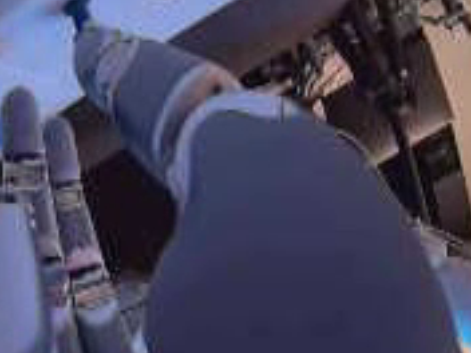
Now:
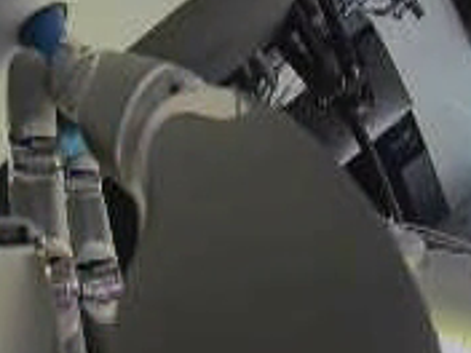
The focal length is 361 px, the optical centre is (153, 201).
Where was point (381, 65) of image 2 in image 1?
[427, 73]
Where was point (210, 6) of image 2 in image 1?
out of view
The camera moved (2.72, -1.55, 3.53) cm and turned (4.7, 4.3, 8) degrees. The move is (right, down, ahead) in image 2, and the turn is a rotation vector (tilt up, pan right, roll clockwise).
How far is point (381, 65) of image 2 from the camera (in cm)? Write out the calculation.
Match in image 1: (427, 73)
Lens distortion: too large to triangulate
Depth ≈ 127.9 cm
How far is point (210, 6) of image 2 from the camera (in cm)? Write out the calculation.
Match in image 1: out of view, so can't triangulate
Depth ≈ 25.8 cm
